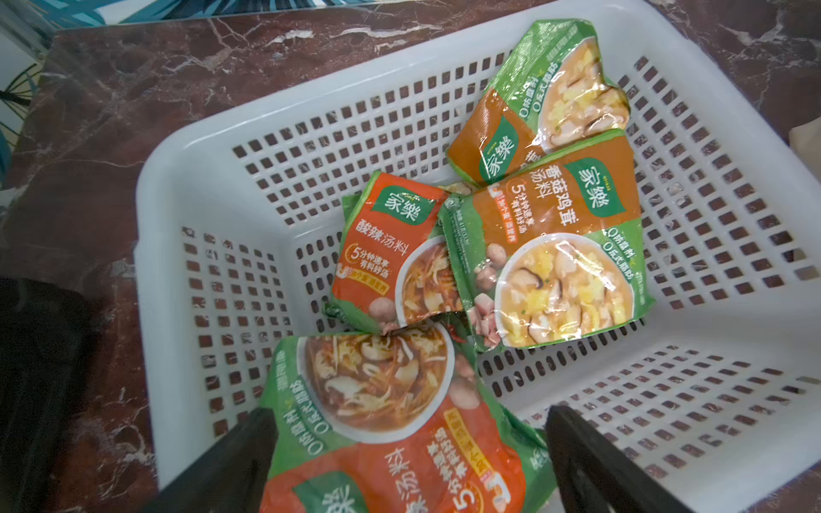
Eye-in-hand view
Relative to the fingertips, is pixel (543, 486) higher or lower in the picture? Lower.
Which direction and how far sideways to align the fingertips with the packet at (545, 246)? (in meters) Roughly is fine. 0.10 metres to the right.
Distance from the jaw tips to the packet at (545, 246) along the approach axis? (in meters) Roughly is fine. 0.13 metres.
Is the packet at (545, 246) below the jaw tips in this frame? No.
